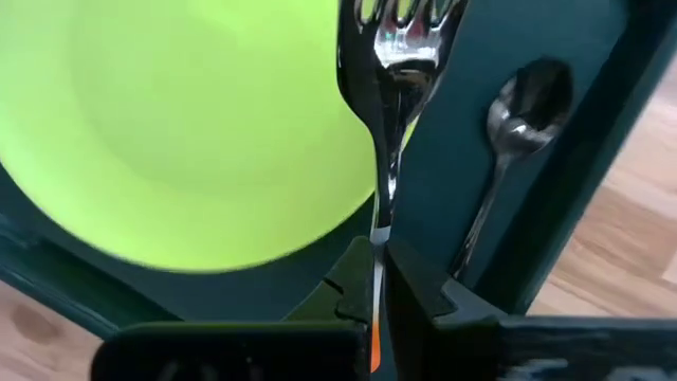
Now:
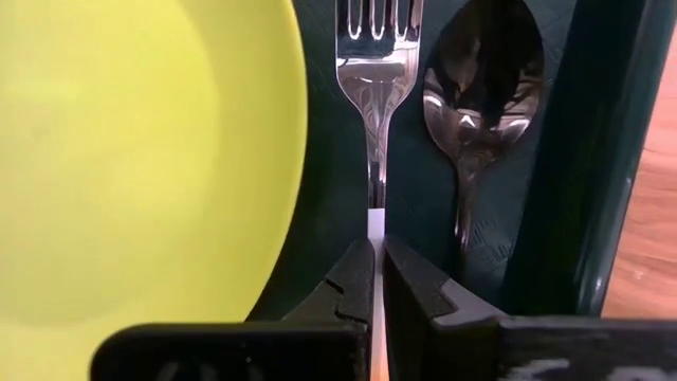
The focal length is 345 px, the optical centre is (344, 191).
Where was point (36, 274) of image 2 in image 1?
[181, 151]
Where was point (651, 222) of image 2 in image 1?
[596, 218]
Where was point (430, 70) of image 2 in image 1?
[501, 91]
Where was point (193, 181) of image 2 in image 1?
[322, 116]
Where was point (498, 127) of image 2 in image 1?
[533, 138]
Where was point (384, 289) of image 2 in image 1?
on the gripper
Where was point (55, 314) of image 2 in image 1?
[190, 183]
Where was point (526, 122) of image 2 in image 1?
[548, 140]
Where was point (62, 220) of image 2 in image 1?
[211, 117]
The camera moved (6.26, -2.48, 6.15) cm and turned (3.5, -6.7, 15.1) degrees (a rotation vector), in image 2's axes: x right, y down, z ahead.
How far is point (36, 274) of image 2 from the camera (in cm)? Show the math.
Match in image 1: (181, 151)
Lens distortion: small
Without the rotation = (181, 151) rotated by (-3.5, 6.7, -15.1) degrees = (226, 210)
Shift in x = 226 − 36 = 190 px
Pixels from centre = 226 − 344 = -118 px
Depth = (focal length × move right − pixels from centre × move ahead) / shift = (345 × 6.26 − (-118) × 6.15) / 190 = (2159.7 − (-725.7)) / 190 = 2885.4 / 190 = 15.2 cm
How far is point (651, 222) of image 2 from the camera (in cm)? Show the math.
Match in image 1: (596, 218)
Lens distortion: small
Without the rotation = (596, 218) rotated by (-3.5, 6.7, -15.1) degrees = (665, 164)
Shift in y = 164 − 222 = -58 px
Pixels from centre = 164 − 191 = -27 px
Depth = (focal length × move down − pixels from centre × move ahead) / shift = (345 × (-2.48) − (-27) × 6.15) / (-58) = (-855.6 − (-166.05)) / (-58) = -689.55 / (-58) = 11.9 cm
